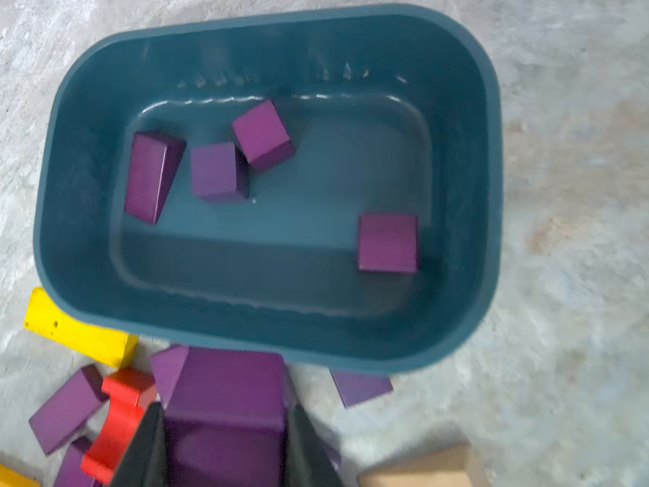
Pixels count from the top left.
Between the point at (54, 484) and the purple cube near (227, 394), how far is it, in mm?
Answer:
approximately 237 mm
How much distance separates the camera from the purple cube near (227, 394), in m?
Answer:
approximately 0.084 m
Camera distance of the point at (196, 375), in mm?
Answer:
approximately 88 mm
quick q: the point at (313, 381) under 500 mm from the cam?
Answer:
yes
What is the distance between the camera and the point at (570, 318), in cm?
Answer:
approximately 22.5 cm
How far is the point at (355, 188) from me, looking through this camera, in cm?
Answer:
approximately 23.1 cm
